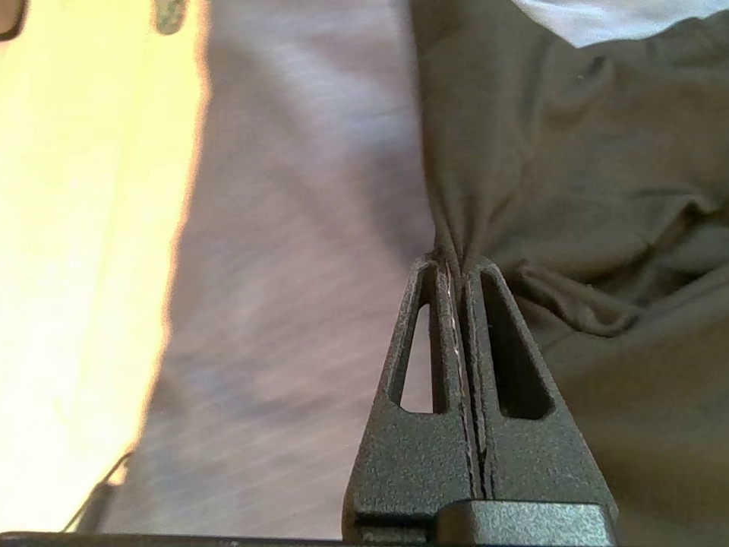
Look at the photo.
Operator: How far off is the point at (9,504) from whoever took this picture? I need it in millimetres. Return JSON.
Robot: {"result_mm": 800}
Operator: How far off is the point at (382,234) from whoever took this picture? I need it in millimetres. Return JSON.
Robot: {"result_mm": 197}
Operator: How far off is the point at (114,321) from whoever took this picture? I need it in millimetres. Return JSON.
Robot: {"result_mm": 825}
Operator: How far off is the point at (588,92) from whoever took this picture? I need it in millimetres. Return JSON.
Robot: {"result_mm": 178}
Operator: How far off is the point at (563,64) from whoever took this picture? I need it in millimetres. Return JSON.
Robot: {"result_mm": 184}
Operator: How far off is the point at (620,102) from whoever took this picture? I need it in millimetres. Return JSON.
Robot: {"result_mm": 180}
